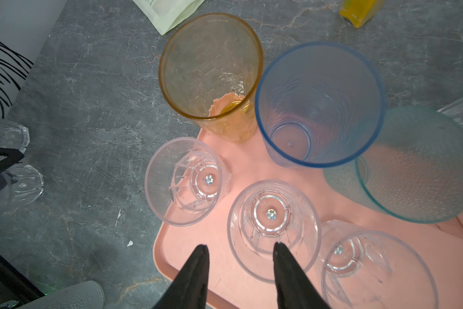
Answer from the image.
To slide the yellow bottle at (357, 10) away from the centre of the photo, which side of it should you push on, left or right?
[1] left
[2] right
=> [1] left
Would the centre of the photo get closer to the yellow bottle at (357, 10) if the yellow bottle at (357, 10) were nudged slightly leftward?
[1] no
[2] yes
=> [2] yes
